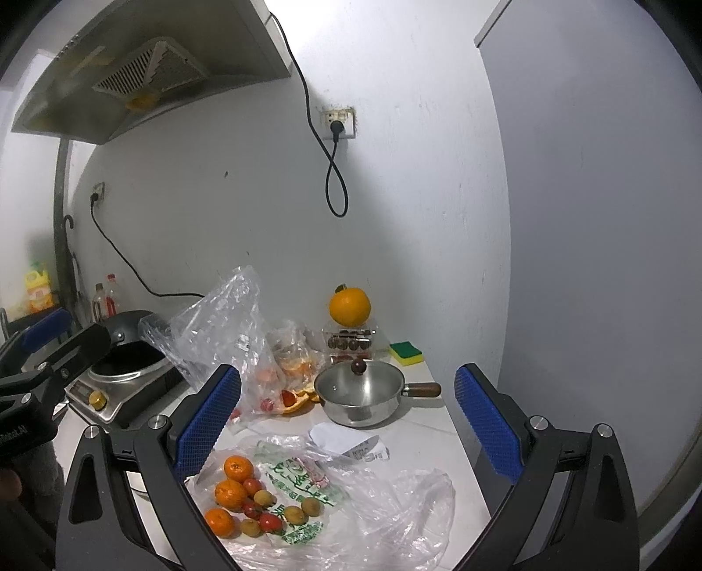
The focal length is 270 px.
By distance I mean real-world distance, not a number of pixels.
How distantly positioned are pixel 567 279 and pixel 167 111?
1182mm

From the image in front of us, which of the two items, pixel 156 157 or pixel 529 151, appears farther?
pixel 156 157

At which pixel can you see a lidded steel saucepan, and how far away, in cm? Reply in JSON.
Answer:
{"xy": [360, 393], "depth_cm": 49.5}

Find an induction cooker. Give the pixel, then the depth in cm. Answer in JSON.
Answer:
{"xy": [127, 365], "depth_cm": 44.7}

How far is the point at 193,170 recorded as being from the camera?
2.229ft

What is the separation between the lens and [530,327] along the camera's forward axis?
41.2 cm

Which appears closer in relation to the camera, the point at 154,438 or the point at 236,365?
the point at 154,438

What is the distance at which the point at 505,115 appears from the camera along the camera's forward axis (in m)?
0.389

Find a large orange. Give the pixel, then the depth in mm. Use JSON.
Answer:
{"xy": [350, 306], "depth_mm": 592}

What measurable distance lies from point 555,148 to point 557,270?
0.192 m

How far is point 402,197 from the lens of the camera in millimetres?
666

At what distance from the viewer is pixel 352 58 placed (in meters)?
0.588

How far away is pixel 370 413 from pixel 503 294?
0.536m

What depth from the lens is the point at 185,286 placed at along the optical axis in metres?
0.749

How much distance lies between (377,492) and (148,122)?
1220 millimetres

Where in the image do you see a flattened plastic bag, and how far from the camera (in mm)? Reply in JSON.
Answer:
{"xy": [307, 488], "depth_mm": 299}

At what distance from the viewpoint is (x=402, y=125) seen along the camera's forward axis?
2.056ft

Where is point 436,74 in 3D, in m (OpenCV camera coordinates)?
(0.262, -0.627, 0.582)

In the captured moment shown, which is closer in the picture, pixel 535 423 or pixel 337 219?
pixel 535 423

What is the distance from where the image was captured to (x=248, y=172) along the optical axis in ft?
2.213

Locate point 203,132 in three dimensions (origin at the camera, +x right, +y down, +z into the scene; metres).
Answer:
(-0.449, -0.480, 0.654)
